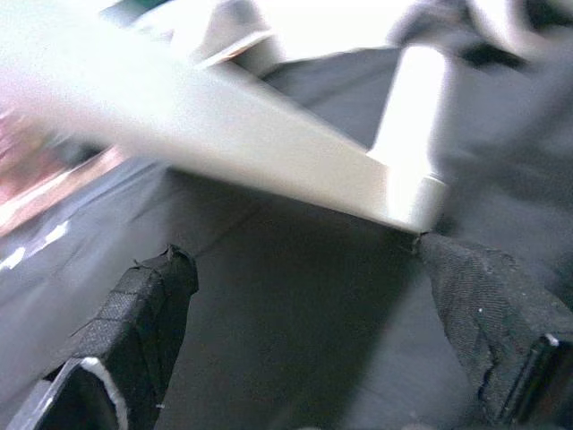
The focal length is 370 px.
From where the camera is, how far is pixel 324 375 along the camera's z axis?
0.230m

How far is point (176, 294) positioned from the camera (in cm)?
8.9

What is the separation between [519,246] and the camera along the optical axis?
0.251m

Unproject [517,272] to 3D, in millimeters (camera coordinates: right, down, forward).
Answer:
(46, 11, 74)

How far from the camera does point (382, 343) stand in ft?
0.759

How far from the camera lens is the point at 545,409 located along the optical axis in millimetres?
63

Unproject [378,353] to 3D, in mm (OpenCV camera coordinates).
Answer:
(55, 84, 227)

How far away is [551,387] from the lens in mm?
62

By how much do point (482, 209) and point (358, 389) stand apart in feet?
0.565

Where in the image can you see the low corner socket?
(407,188)

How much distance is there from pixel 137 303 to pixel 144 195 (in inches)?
22.61

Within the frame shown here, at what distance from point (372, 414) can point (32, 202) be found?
3.794 feet

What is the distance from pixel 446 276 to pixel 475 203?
0.233 metres

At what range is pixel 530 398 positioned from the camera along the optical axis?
2.53 inches

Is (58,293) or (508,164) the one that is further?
(58,293)

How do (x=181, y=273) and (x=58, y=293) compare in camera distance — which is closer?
(x=181, y=273)

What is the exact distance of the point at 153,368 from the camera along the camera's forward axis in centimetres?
7.6

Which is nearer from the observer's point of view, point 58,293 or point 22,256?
point 58,293
